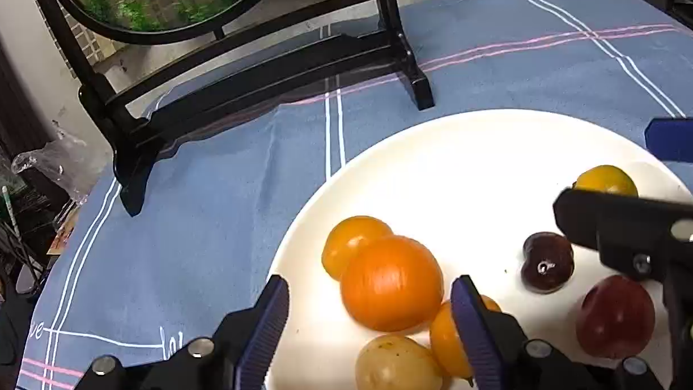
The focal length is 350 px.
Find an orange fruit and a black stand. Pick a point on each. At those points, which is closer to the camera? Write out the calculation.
Orange fruit: pixel (391, 283), depth ≈ 14.3 cm
Black stand: pixel (140, 142), depth ≈ 35.6 cm
Compare the depths: 14.3 < 35.6
Closer: orange fruit
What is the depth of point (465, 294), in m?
0.105
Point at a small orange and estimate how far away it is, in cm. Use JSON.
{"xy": [448, 352], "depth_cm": 13.2}
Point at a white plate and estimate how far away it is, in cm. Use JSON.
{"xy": [467, 183], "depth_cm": 22.2}
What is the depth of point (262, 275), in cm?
22.2
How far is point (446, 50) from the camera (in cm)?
36.5
